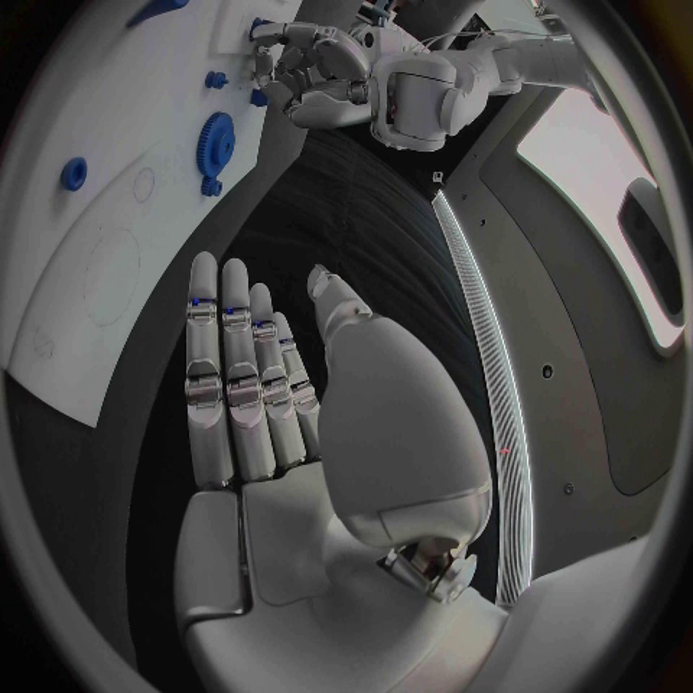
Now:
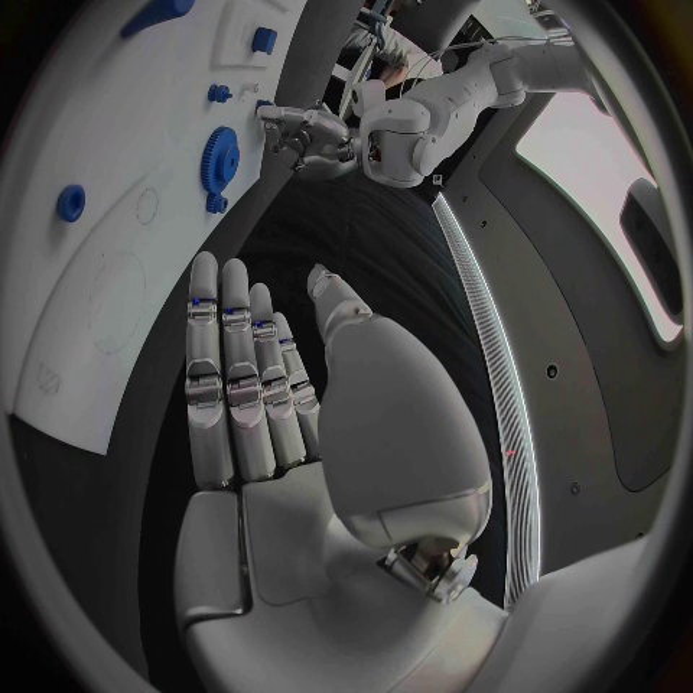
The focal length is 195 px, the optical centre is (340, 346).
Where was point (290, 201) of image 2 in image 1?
[289, 193]
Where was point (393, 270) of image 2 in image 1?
[390, 265]
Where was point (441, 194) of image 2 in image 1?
[440, 191]
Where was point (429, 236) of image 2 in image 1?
[428, 233]
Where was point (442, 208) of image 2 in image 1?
[442, 206]
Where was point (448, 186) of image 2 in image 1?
[448, 184]
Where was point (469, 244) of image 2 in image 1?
[468, 243]
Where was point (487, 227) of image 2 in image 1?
[486, 225]
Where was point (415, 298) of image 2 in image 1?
[411, 293]
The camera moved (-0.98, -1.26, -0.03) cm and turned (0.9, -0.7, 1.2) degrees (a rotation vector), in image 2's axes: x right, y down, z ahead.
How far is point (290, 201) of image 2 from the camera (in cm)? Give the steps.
Match in image 1: (289, 193)
Lens distortion: too large to triangulate
Estimated depth ≈ 84.7 cm
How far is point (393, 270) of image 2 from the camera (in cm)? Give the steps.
Match in image 1: (390, 265)
Lens distortion: too large to triangulate
Estimated depth ≈ 103.3 cm
